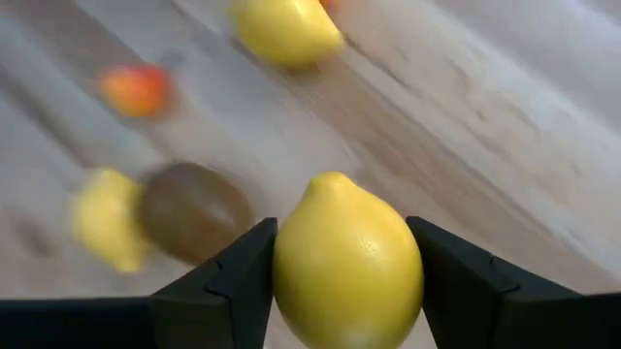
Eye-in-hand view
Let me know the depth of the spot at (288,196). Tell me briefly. Roughly 0.194 metres from the viewpoint.
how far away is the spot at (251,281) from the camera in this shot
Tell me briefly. Looks like 0.072 metres.
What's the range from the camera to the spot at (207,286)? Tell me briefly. Around 0.061 metres.
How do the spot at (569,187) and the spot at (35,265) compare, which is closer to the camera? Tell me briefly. The spot at (569,187) sits closer.
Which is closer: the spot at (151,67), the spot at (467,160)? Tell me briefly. The spot at (467,160) is closer.
